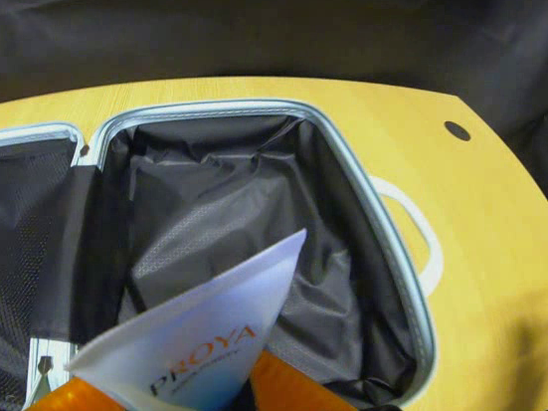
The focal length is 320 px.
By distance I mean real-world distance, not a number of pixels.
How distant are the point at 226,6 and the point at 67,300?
0.431 m

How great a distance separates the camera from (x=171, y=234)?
0.822 feet

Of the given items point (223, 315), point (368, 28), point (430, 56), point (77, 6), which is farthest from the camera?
point (430, 56)

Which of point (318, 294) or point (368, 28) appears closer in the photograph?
point (318, 294)

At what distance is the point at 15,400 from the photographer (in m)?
0.104

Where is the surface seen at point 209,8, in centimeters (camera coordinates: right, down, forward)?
(-6.8, -30.6, 34.7)

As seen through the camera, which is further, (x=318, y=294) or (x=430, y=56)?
(x=430, y=56)

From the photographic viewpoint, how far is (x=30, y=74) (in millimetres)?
332

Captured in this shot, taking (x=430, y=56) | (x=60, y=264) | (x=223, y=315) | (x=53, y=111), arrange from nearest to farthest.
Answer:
(x=223, y=315) → (x=60, y=264) → (x=53, y=111) → (x=430, y=56)

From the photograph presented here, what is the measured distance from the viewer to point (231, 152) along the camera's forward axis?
0.323 m

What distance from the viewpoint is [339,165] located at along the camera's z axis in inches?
10.73

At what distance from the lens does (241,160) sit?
1.061ft

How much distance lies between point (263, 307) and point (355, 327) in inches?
6.61

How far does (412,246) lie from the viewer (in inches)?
12.26

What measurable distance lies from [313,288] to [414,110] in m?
0.423

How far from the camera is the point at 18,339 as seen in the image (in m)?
0.137

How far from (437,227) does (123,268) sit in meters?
0.330

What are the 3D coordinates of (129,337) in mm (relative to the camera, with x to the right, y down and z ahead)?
(-33, 37, 64)

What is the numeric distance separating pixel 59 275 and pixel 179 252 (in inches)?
4.13

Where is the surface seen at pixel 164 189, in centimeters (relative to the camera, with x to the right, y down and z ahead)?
(-10.1, -1.7, 28.0)

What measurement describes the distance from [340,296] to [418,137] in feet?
1.082

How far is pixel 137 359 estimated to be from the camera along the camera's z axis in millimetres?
67

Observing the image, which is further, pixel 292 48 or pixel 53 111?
pixel 292 48
